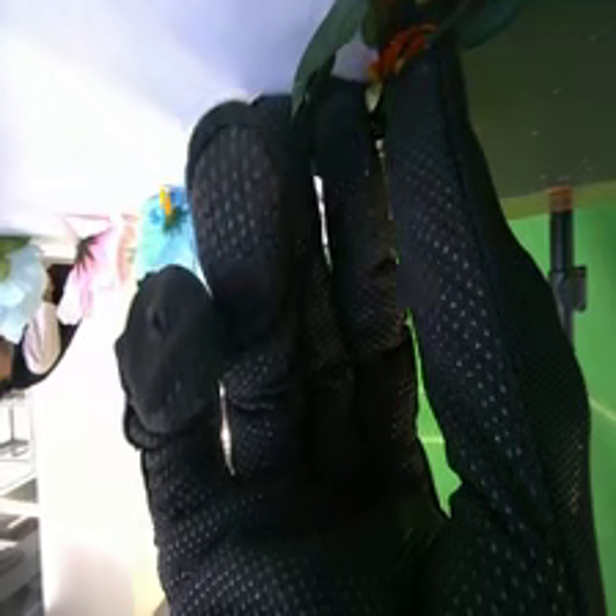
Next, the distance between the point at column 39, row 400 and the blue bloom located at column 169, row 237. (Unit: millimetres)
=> 3437mm
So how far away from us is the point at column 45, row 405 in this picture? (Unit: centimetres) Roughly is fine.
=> 267cm
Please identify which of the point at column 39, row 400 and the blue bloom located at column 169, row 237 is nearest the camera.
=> the blue bloom located at column 169, row 237
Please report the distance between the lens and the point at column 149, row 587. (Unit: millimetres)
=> 2639mm
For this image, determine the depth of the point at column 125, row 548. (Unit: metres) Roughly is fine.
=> 2.63m
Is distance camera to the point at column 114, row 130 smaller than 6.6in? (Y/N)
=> Y
